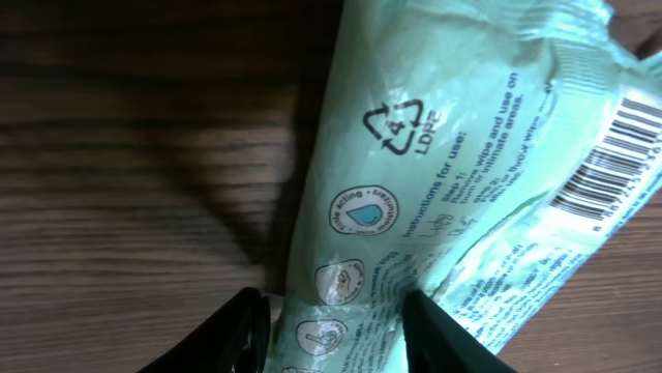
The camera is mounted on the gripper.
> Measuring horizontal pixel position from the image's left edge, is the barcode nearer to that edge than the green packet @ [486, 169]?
no
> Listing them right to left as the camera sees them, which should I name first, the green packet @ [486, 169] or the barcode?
the barcode
